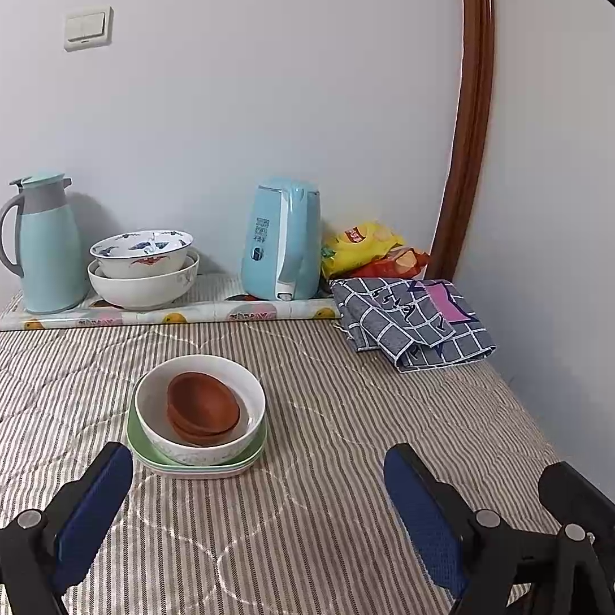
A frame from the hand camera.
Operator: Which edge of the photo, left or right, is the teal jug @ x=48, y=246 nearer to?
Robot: left
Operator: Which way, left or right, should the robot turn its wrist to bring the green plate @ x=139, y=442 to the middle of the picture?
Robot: left
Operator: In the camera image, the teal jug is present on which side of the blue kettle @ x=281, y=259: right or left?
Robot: left
